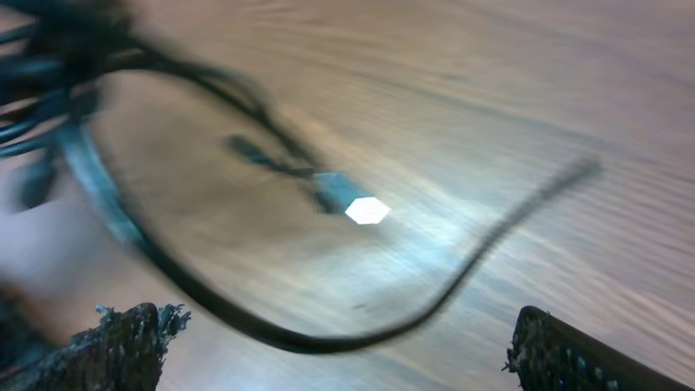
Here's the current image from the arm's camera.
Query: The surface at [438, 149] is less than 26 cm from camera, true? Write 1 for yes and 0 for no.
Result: 0
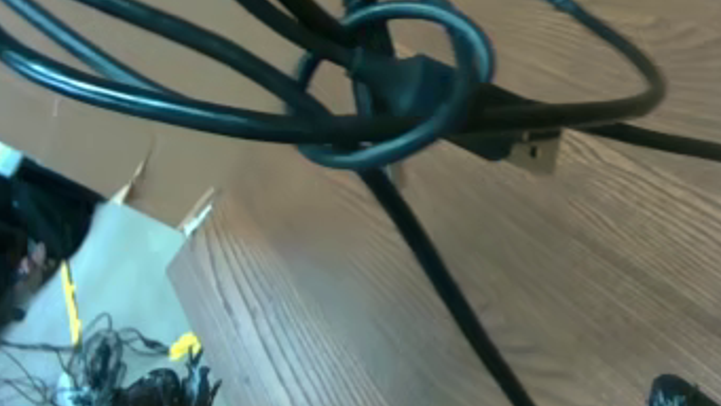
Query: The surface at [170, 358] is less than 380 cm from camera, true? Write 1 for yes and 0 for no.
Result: 1
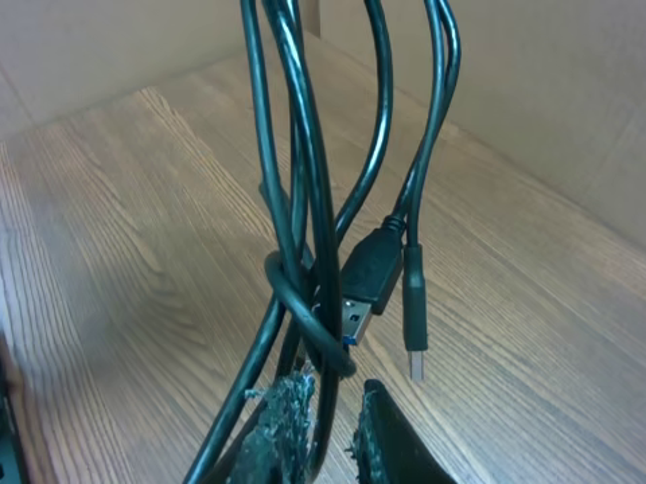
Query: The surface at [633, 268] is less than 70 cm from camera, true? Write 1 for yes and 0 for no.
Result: 1
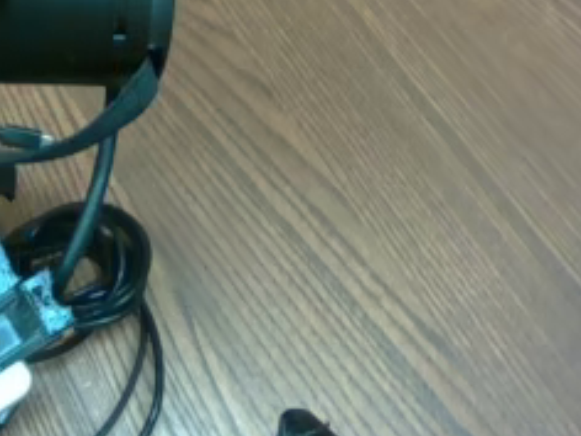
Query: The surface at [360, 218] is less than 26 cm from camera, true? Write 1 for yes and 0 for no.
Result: 0
